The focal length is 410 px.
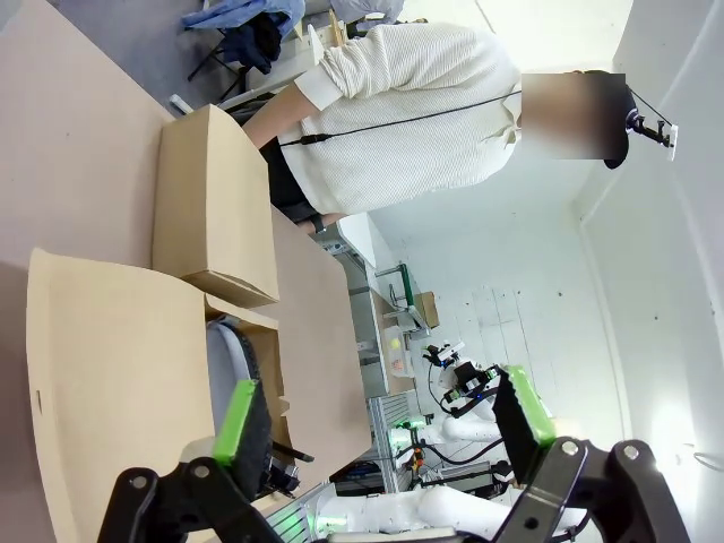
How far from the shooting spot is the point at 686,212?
207.5 centimetres

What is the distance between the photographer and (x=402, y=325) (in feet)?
9.35

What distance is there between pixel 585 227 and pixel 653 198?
4.082 ft

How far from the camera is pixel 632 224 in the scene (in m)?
2.79

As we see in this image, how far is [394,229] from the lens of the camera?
3.94m

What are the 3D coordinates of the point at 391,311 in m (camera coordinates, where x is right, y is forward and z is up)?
(0.197, 2.666, -0.223)

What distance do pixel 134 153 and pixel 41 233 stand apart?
19.2 centimetres

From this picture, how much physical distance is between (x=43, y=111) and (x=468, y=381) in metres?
0.98

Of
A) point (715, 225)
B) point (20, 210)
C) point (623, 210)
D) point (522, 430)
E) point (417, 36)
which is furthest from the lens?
point (623, 210)

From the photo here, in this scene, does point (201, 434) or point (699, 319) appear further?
point (699, 319)

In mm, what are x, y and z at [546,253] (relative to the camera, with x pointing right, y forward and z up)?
(1800, 3719, 229)

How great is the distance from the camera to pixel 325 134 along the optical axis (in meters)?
0.79

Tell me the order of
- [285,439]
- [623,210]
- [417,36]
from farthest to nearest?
[623,210] > [417,36] > [285,439]

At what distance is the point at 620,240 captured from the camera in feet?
9.92

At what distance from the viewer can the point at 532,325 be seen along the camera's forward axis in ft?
11.53

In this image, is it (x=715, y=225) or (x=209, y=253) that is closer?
(x=209, y=253)

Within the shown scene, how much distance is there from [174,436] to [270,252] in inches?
13.06

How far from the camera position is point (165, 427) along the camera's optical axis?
0.996 feet

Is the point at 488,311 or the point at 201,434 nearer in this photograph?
the point at 201,434

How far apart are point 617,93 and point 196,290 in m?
0.83

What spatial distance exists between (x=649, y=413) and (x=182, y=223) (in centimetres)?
349.8

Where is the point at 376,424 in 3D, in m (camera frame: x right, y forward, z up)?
(0.080, 2.190, -0.820)

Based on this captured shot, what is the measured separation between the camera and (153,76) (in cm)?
162.3
